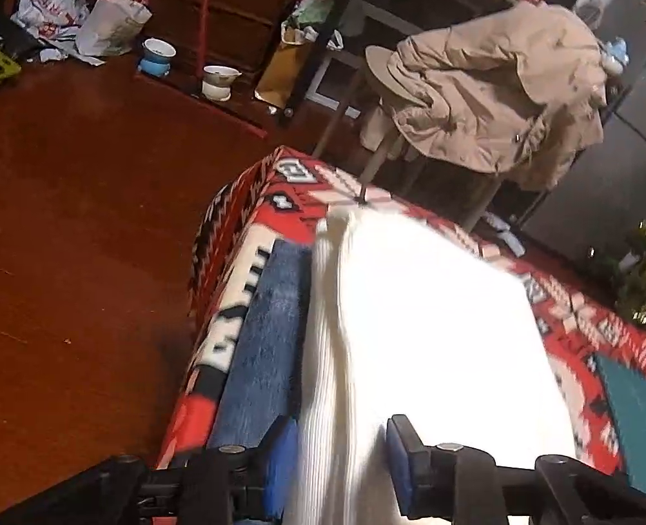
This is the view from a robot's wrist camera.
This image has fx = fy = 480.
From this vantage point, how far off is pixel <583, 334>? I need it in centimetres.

Pixel <583, 334> sits about 43.8 centimetres away.

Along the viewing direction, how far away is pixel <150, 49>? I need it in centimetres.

Maybe 146.5 centimetres.

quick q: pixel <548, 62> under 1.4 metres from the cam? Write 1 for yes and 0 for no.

1

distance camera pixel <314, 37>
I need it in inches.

The camera is 57.9 inches from pixel <314, 37>.

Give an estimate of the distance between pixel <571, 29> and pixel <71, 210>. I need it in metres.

I get 1.188 metres.

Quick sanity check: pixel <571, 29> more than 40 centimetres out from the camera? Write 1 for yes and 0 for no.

1

